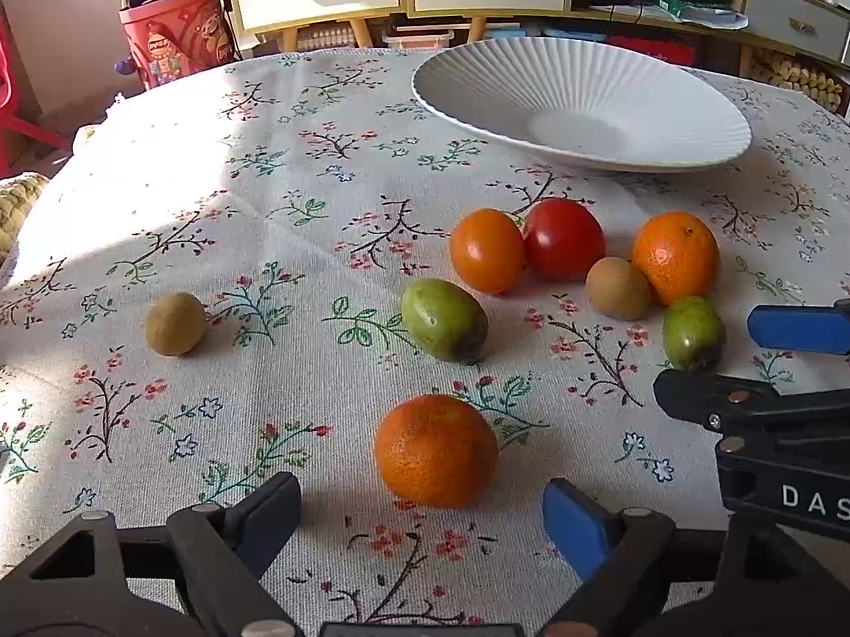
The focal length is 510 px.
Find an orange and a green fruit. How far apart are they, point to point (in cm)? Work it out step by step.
Orange: at (434, 447), depth ≈ 14.2 cm
Green fruit: at (445, 322), depth ≈ 18.2 cm
Gap in the image plane ≈ 3.8 cm
Depth gap = 18.2 - 14.2 = 4.0 cm
Straight-line distance = sqrt(gap in the image plane^2 + depth gap^2) = sqrt(3.8^2 + 4.0^2) = 5.5 cm
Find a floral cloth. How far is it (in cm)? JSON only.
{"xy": [289, 189], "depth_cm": 27.2}
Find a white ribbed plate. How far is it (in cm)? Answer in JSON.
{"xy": [579, 102], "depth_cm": 32.1}
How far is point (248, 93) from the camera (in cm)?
35.6
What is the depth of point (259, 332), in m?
0.209
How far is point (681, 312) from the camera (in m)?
0.182
